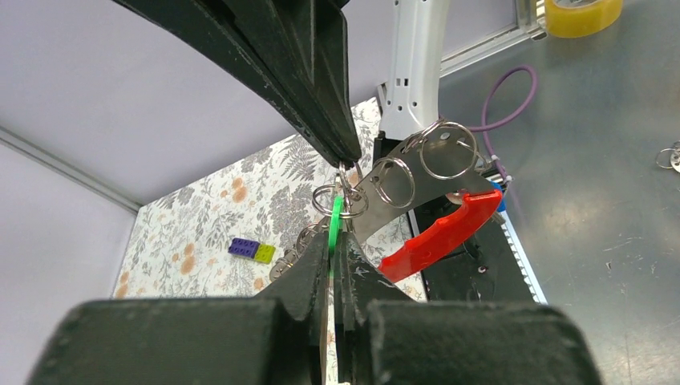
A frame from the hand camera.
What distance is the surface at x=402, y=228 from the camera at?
I'd say 525 mm.
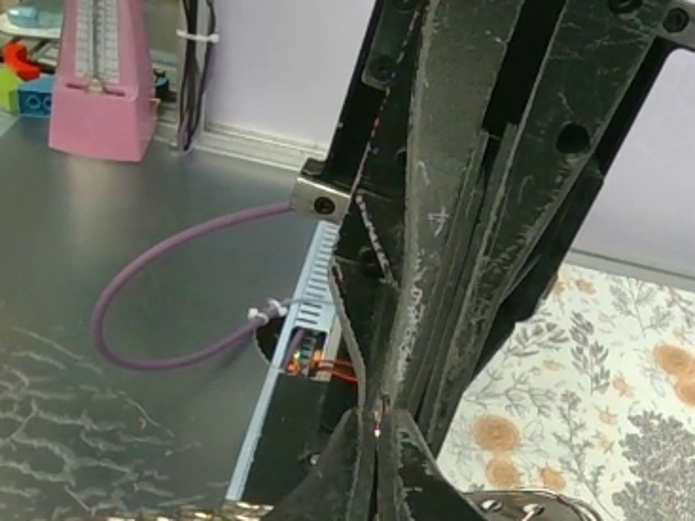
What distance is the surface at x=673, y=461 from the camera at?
I'd say 639 mm.
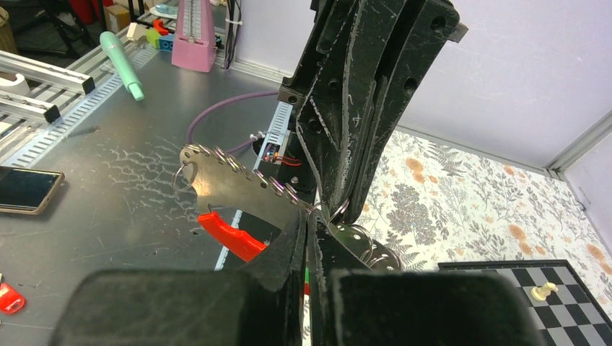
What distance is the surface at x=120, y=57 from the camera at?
I'd say 691 mm.
